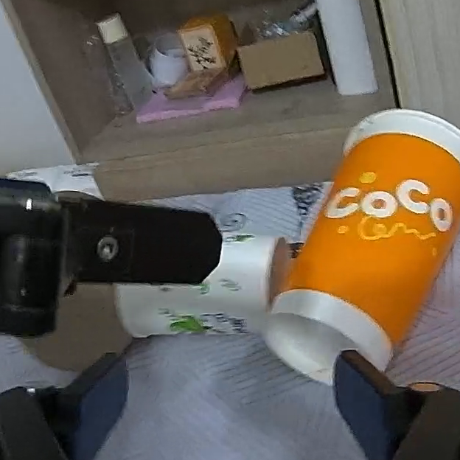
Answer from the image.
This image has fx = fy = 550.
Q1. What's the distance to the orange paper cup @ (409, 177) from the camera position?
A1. The depth is 26.0 cm.

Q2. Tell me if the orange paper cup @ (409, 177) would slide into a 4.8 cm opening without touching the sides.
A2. no

